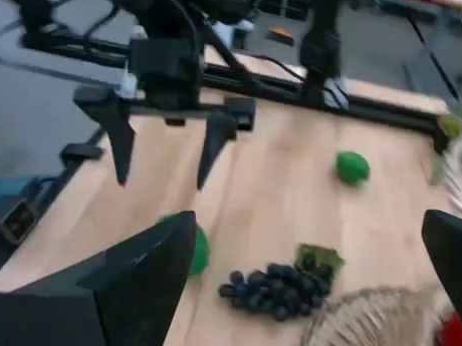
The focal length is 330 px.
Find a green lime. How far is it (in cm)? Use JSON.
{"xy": [353, 168], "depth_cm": 55.7}
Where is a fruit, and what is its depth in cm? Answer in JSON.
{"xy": [226, 290], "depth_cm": 38.1}
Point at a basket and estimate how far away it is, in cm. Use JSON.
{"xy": [355, 324], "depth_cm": 40.0}
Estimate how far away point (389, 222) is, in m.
0.534
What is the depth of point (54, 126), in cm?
159.8
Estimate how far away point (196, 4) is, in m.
0.339
